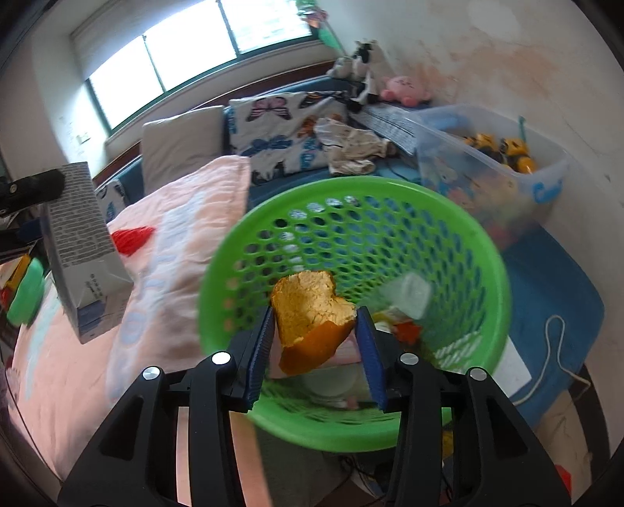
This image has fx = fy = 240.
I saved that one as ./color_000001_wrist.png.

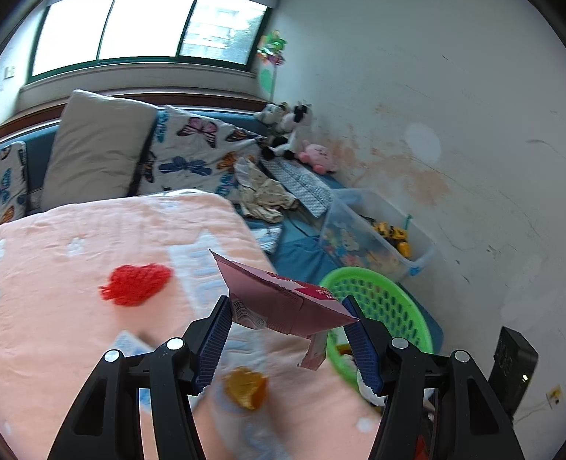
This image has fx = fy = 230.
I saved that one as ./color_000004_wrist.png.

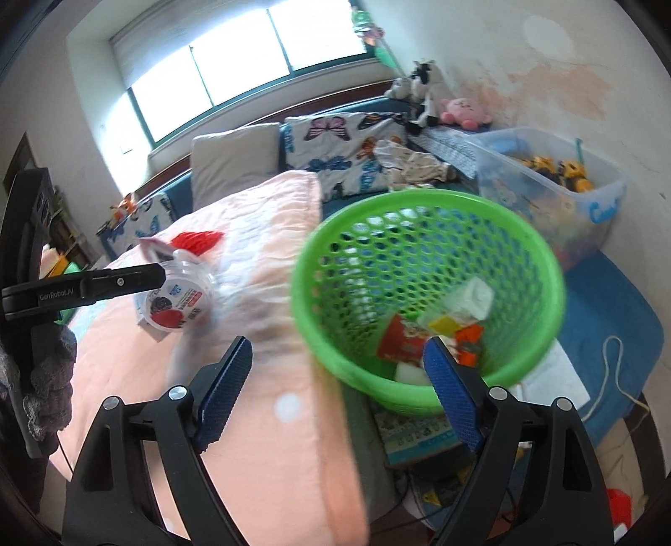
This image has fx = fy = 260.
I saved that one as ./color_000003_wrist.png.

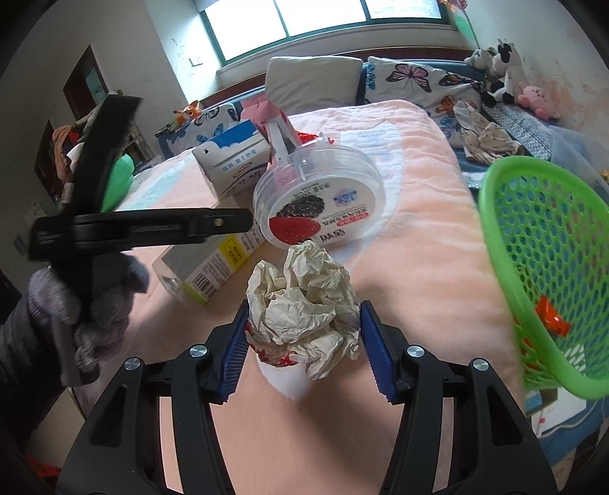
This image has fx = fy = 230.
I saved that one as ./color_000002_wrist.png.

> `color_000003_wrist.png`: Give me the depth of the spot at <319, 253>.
28.7 cm
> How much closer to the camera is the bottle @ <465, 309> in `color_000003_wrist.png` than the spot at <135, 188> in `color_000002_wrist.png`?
30.7 cm
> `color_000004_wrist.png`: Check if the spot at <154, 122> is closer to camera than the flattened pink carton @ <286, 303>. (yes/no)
no
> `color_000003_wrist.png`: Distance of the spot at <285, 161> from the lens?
118.9 cm
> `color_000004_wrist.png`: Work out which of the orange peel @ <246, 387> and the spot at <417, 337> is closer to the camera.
the orange peel @ <246, 387>
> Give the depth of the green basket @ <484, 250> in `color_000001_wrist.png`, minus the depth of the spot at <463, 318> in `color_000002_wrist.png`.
6.3 cm
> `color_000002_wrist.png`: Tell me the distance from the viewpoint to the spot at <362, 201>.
15.1 cm
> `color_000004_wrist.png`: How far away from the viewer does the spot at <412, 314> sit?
40.9 cm
